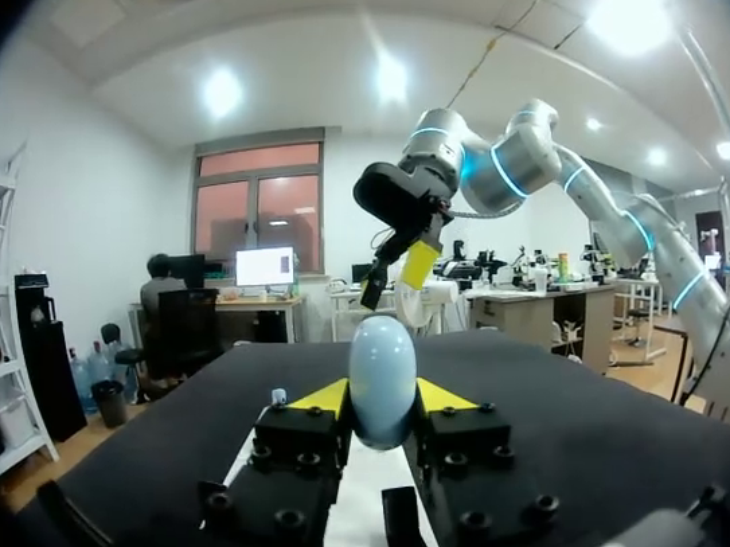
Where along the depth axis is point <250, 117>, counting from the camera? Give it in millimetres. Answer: 2330 millimetres
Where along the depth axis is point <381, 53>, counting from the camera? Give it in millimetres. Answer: 1587 millimetres
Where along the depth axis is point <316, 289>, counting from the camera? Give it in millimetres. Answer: 2623 millimetres
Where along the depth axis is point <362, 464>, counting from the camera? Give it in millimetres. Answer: 206 millimetres
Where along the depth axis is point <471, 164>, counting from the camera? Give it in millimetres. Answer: 401 millimetres
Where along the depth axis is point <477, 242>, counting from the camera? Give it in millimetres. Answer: 2735 millimetres
